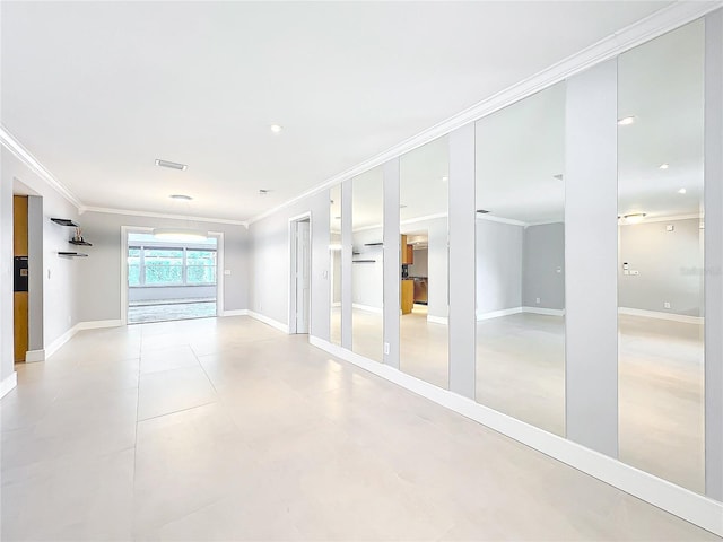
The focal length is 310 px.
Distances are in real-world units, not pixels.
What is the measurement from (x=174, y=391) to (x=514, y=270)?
3.51 metres

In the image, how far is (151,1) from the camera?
1.54 meters

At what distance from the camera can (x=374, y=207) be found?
3865 mm

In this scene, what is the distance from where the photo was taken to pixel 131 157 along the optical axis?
3.70 m

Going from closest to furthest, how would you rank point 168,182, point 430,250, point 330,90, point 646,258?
point 646,258 < point 330,90 < point 430,250 < point 168,182

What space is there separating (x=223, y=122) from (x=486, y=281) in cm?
273

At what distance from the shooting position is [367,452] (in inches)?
85.5

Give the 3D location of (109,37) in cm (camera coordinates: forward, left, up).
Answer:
(177, 142, 132)

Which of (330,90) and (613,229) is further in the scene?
(330,90)

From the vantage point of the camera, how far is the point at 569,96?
204cm

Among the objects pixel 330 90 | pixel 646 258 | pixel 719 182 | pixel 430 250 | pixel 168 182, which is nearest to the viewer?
pixel 719 182

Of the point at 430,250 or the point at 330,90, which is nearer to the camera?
the point at 330,90

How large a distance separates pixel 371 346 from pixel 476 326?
1603 millimetres

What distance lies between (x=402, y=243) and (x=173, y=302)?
11963mm

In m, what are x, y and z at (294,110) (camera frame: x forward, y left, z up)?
(2.63, 0.56, 1.34)

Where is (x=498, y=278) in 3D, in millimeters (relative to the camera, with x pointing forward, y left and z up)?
(2742, -1197, -64)

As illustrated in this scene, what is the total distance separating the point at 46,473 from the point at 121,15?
8.74ft

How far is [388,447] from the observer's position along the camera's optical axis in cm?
223

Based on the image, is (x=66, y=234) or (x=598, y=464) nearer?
(x=598, y=464)

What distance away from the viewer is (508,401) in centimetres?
262

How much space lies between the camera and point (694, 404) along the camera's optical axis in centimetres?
169

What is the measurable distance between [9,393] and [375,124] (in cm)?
442

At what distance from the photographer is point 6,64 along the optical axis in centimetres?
199
